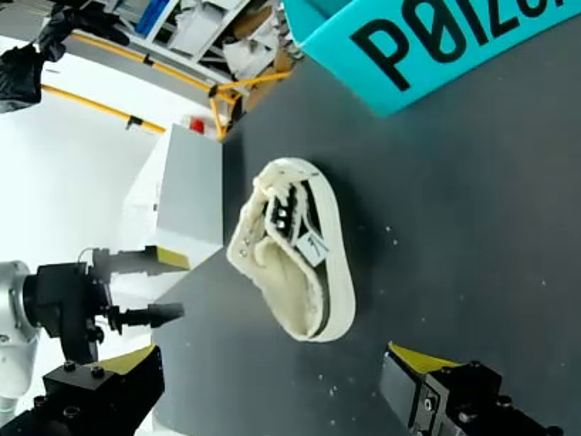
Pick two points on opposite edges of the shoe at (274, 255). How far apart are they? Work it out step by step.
True size ≈ 13.1 cm
Edges: (231, 264), (342, 242)
Size in pixels = √((342 - 231)² + (264 - 242)²) = 113 px
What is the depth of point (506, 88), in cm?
21.2
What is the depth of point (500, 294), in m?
0.20
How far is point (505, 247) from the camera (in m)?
0.21
